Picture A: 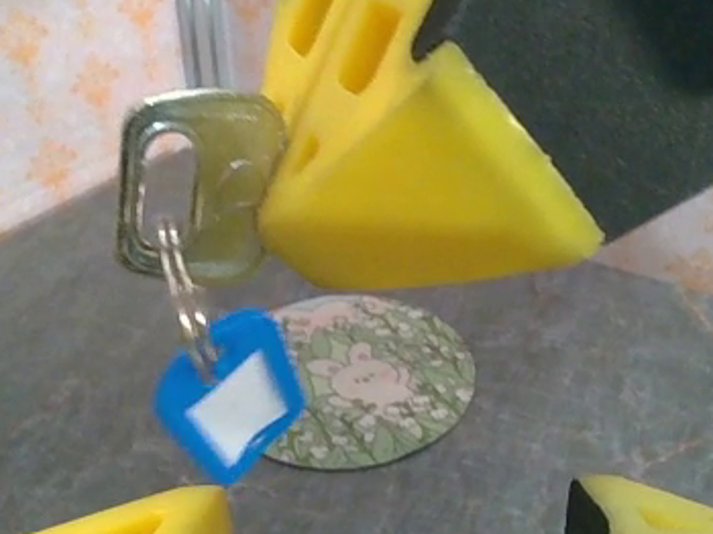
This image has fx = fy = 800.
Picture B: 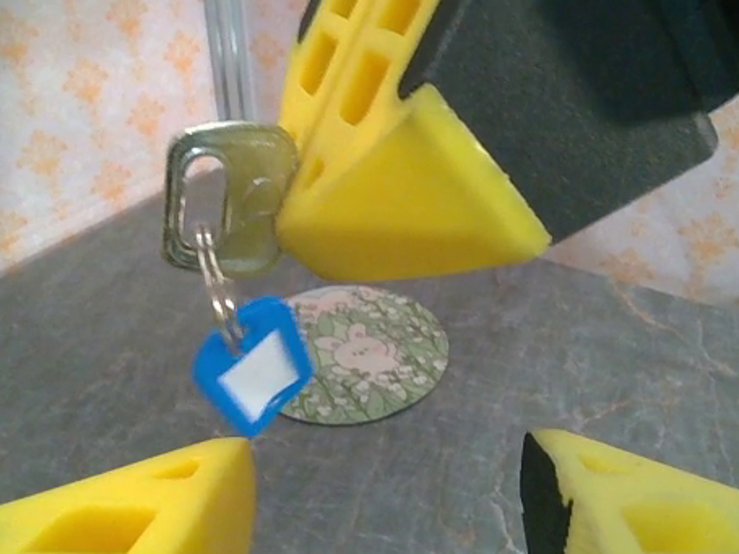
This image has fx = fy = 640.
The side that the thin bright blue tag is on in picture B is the left.
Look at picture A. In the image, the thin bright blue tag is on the left.
